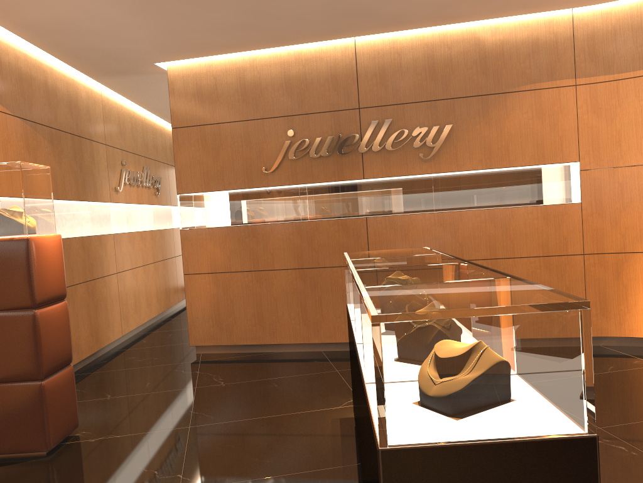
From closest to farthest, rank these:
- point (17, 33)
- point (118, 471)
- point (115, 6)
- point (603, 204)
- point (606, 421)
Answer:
point (118, 471) → point (606, 421) → point (115, 6) → point (17, 33) → point (603, 204)

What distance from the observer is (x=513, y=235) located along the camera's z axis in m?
5.66

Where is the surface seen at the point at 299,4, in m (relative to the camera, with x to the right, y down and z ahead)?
(-0.19, -2.02, 4.77)

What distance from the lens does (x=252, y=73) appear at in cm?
609

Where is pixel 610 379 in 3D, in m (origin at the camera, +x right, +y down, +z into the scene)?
(2.36, 1.13, 4.56)

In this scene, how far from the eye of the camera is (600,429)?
360 cm

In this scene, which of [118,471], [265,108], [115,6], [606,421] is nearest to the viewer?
[118,471]

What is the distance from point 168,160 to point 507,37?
21.2ft

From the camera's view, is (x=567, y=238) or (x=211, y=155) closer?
(x=567, y=238)

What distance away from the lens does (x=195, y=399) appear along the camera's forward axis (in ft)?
15.7

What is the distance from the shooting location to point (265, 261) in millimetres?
6192

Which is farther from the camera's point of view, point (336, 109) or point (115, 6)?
point (336, 109)

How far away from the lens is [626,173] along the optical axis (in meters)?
5.37

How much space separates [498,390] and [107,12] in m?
4.49

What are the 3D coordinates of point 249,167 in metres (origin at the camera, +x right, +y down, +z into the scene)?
(-0.80, -0.82, 6.16)

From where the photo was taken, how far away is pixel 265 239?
20.3ft

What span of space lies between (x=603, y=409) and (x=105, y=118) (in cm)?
644

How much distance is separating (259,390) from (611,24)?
477 cm

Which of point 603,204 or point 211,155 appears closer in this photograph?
point 603,204

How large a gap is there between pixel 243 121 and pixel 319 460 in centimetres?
390

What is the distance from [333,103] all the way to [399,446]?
484 centimetres

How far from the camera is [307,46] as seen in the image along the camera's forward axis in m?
5.95

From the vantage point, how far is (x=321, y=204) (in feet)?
19.8
